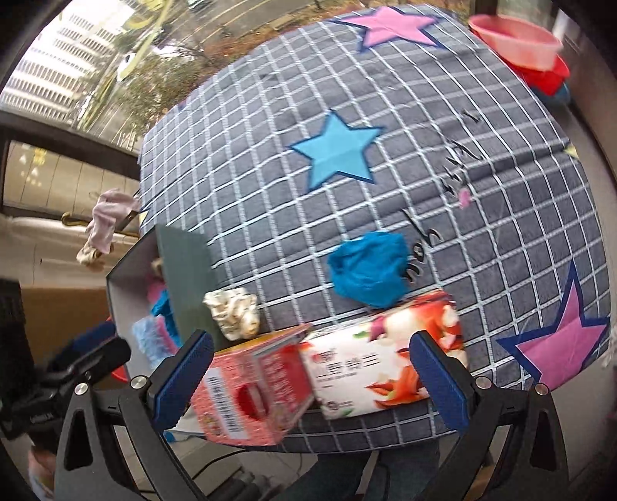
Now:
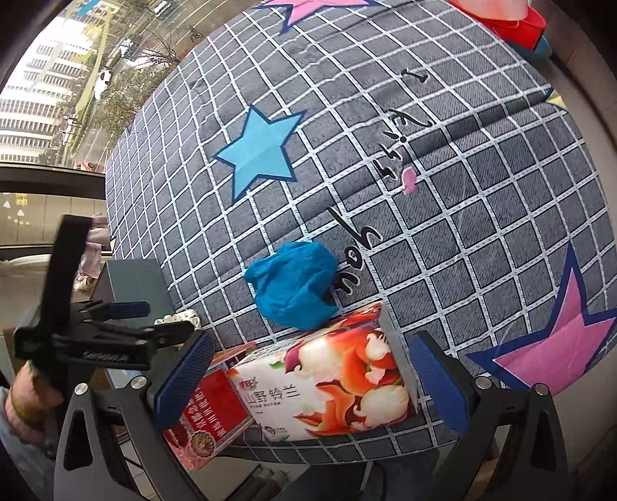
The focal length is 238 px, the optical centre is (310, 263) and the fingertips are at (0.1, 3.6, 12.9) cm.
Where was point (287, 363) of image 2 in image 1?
[372, 332]
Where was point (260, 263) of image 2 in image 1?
[352, 243]
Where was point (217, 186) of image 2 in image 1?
[292, 174]
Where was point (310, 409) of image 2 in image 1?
[384, 377]
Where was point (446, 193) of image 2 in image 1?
[489, 212]
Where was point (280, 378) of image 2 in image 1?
[362, 347]
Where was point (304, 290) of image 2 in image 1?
[390, 270]
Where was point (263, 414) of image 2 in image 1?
[333, 387]
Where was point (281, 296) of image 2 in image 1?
[370, 273]
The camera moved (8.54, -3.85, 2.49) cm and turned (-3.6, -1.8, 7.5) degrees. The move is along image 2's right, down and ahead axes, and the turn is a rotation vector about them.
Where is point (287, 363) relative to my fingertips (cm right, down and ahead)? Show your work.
Same point in image 1: (372, 332)
Lens distortion: small
With the camera's turn undone = (372, 332) rotated by (3.6, 1.8, -7.5) degrees = (387, 308)
Parallax in x = 387 - 287 = 100 px
Pixels from centre = 387 - 310 = 77 px
Depth = (focal length * move right - pixels from centre * move ahead) / parallax = (238 * 8.54 - 77 * 2.49) / 100 = (2032.52 - 191.73) / 100 = 1840.79 / 100 = 18.4 cm
Right of the camera ~ -2.0 cm
Down from the camera ~ 8.2 cm
Offset = (right, down, depth) - fingertips = (-2.0, 8.2, 18.4) - (0.1, 3.6, 12.9) = (-2.1, 4.6, 5.5) cm
Would closing now pinch that exact spot? no
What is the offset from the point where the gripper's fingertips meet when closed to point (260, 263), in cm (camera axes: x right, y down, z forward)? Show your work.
Same point in image 1: (352, 243)
Lens distortion: small
With the camera's turn undone = (352, 243) rotated by (3.6, 1.8, -7.5) degrees = (356, 222)
Parallax in x = 356 - 260 = 96 px
Pixels from centre = 356 - 310 = 46 px
Depth = (focal length * move right - pixels from centre * move ahead) / parallax = (238 * 8.54 - 46 * 2.49) / 96 = (2032.52 - 114.54) / 96 = 1917.98 / 96 = 20.0 cm
Right of the camera = (x - centre x) * depth / focal length = (260 - 310) * 20.0 / 238 = -4.2 cm
Down from the camera = (y - centre y) * depth / focal length = (263 - 263) * 20.0 / 238 = 0.0 cm
Offset = (right, down, depth) - fingertips = (-4.2, 0.0, 20.0) - (0.1, 3.6, 12.9) = (-4.3, -3.6, 7.1) cm
Would closing now pinch that exact spot? no
